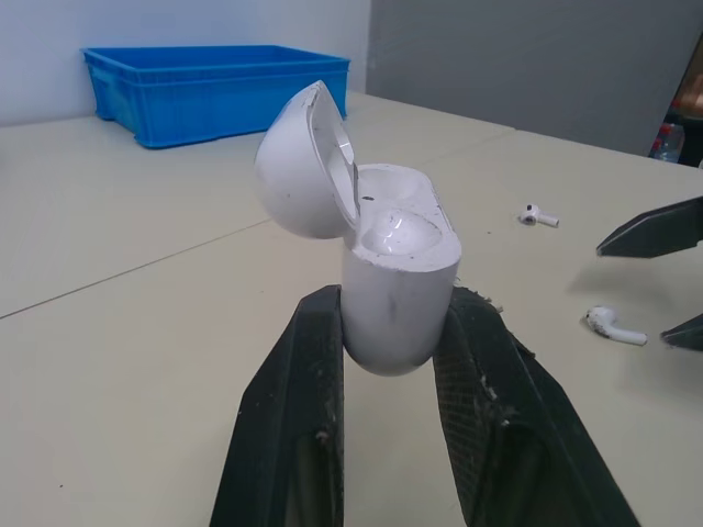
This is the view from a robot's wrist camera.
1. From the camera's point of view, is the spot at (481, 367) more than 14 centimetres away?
No.
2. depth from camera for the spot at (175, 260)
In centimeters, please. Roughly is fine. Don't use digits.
Twenty-eight centimetres.
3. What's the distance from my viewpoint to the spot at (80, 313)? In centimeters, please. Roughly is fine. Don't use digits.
Twenty-three centimetres.
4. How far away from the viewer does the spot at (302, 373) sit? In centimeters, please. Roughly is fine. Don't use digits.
Six centimetres.
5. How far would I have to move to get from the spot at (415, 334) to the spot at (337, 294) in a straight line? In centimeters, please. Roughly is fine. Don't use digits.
Two centimetres.
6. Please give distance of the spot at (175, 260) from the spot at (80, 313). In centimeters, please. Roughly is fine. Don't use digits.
Six centimetres.
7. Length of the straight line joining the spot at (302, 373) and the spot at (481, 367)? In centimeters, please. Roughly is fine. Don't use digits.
Three centimetres.
